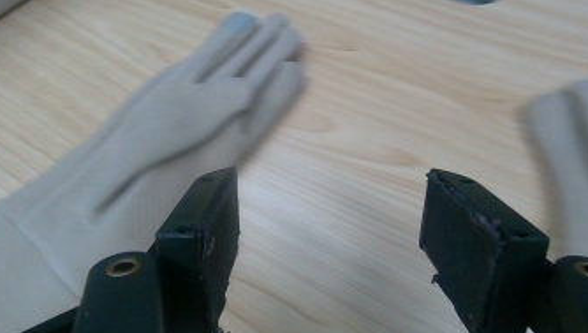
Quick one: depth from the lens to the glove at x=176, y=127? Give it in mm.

approx. 192 mm

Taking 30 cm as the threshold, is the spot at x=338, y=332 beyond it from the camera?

no

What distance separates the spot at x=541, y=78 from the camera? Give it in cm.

approx. 22.9 cm

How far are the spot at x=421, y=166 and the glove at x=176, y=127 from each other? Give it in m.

approx. 0.126 m

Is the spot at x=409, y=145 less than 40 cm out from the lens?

yes

